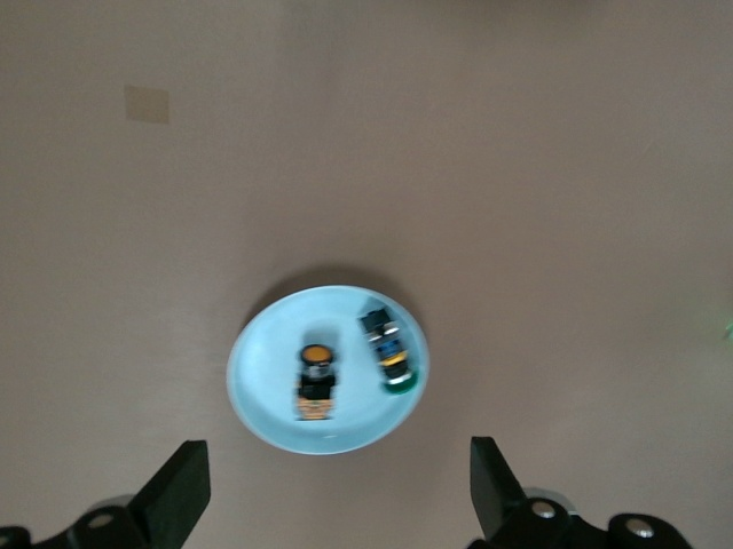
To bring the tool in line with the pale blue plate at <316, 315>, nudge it left.
